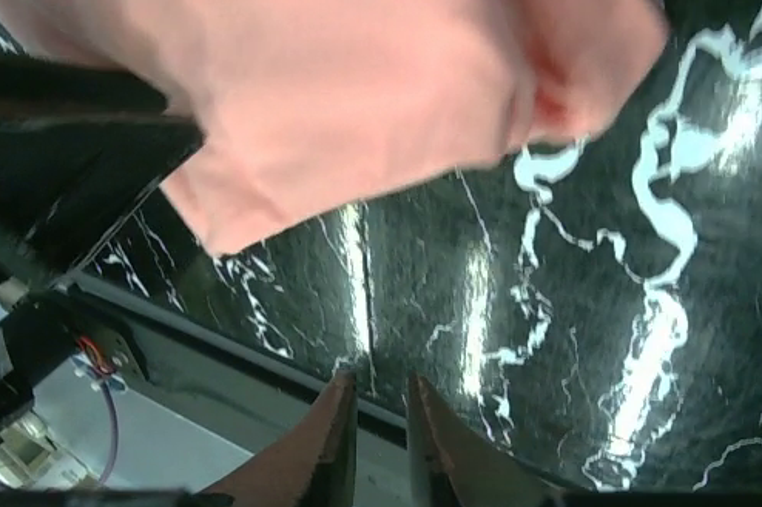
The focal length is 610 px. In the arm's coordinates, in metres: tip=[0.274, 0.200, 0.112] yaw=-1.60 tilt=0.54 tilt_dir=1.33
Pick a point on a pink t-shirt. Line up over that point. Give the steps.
Pink t-shirt: pixel (347, 67)
Spot straight below the gripper: (532, 184)
Offset right in the image ≈ -0.052 m
Offset up in the image ≈ 0.044 m
Image right, in the arm's axes = (cos(yaw), sin(yaw)) = (cos(-1.60), sin(-1.60)) = (-0.029, -1.000)
Image up, in the arm's axes = (-sin(yaw), cos(yaw)) = (1.000, -0.029)
Move = offset right * image right + offset up * image up = -0.052 * (-0.029, -1.000) + 0.044 * (1.000, -0.029) = (0.046, 0.051) m
Target = tip + move = (0.274, 0.200) + (0.046, 0.051) = (0.320, 0.251) m
Length of the move = sqrt(0.046^2 + 0.051^2) = 0.069 m
Already lined up (within 0.02 m)? 0.069 >= 0.02, so no
